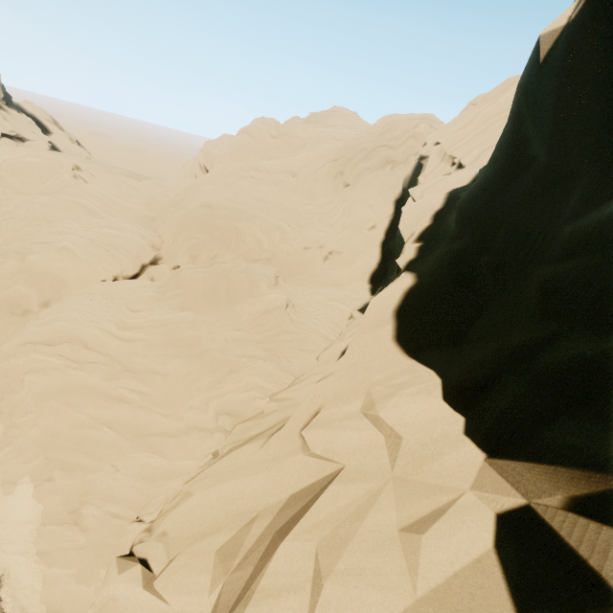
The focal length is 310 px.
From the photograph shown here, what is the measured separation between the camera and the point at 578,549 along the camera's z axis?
2285 millimetres

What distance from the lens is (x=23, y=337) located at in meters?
19.2

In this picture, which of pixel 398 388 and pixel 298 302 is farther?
pixel 298 302

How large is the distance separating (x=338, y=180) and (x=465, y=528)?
102ft

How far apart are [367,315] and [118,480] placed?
58.4ft

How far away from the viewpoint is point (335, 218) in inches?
1141

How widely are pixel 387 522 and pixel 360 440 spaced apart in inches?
46.4

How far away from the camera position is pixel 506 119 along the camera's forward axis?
14.4m

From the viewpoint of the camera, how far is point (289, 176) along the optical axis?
30547mm

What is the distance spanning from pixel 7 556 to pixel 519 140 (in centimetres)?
2801

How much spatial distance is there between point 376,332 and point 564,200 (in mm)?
3376

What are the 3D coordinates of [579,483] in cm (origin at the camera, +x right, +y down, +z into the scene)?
(220, 142, 246)

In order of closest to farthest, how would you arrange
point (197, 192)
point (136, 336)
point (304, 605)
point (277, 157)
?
point (304, 605) < point (136, 336) < point (197, 192) < point (277, 157)

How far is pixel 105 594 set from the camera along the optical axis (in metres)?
4.66

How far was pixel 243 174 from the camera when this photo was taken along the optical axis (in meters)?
30.6

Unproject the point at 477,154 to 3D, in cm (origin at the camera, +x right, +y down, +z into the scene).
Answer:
(743, -660, 1332)

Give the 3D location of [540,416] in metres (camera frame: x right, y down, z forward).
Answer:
(2.45, 1.15, 3.21)

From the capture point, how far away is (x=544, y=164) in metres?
4.28

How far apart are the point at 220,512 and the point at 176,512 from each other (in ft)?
3.61

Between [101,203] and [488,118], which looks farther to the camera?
[101,203]

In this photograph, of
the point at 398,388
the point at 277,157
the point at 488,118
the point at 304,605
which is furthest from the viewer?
the point at 277,157

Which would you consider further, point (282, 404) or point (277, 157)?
point (277, 157)

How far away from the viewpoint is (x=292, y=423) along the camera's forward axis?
5988 mm
